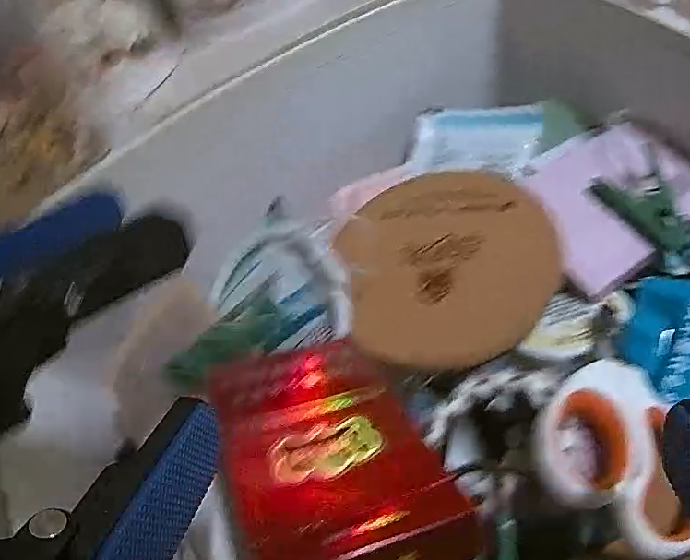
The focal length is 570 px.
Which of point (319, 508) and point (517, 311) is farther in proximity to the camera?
point (517, 311)

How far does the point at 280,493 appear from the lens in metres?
0.138

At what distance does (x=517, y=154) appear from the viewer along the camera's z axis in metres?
0.259

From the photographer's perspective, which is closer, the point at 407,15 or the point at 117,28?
the point at 407,15

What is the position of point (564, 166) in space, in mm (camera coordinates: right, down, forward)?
(99, -52, 244)

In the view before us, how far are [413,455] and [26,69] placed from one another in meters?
0.318

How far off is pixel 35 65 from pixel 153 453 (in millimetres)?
306

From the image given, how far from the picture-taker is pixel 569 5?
0.245 m

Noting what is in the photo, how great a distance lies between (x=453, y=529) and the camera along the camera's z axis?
127 millimetres

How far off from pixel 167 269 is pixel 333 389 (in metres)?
0.059

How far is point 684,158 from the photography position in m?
0.232

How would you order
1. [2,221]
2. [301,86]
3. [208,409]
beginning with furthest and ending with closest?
[2,221], [301,86], [208,409]

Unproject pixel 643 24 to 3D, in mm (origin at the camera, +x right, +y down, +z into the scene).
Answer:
(131, -116, 212)

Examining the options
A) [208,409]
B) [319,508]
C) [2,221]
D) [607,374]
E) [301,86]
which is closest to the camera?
[208,409]

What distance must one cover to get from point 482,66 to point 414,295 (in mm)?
169

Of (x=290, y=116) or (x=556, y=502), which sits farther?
(x=290, y=116)

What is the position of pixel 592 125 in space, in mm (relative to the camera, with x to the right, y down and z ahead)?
(132, -84, 279)

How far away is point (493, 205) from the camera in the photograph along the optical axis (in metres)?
0.227

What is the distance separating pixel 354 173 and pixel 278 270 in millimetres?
89

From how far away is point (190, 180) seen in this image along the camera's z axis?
25.4 cm

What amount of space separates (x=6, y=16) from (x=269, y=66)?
185 millimetres

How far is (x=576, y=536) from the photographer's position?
0.145 meters

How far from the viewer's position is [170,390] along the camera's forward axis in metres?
0.221
